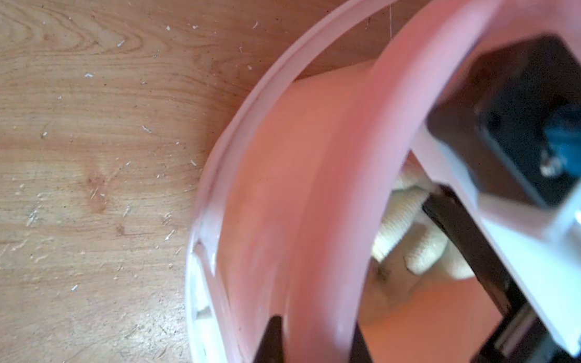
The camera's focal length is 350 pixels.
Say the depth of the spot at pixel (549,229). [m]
0.087 meters
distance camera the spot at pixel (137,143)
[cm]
25.9 centimeters
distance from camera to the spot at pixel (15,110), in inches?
9.2 inches
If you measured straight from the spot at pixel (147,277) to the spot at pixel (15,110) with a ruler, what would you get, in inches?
5.4 inches
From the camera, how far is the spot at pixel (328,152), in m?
0.070 meters
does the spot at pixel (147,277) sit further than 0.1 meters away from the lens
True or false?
true
